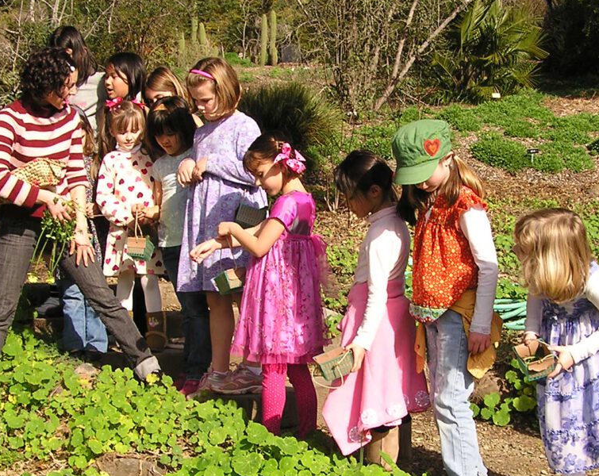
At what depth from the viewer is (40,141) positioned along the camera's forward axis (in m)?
4.06

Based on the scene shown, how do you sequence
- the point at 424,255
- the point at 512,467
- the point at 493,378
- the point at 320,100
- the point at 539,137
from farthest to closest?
the point at 539,137 > the point at 320,100 > the point at 493,378 > the point at 512,467 > the point at 424,255

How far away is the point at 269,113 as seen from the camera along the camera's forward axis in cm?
818

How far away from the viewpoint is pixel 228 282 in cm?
399

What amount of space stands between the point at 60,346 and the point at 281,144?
78.3 inches

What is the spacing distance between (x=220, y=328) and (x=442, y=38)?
9.73 meters

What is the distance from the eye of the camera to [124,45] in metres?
14.6

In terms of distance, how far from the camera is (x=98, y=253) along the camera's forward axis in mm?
4557

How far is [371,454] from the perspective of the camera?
146 inches

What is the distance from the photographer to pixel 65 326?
194 inches

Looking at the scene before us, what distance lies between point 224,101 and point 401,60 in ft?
24.5

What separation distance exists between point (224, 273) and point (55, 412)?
107 cm

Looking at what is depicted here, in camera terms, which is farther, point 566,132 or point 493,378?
point 566,132

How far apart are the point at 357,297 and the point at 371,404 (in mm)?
445

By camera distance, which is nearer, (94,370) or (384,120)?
(94,370)

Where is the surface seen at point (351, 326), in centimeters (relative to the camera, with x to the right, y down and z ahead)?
(22, 37, 360)

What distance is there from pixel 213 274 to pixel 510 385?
184 cm

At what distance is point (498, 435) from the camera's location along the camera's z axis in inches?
179

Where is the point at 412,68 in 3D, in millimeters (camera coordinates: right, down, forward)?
(1692, -2526, 12777)

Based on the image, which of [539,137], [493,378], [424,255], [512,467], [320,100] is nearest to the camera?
[424,255]

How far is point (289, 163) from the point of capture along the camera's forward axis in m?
3.78

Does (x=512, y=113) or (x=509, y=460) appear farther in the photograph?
(x=512, y=113)

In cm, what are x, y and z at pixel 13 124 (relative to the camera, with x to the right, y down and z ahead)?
(-133, -53, 400)
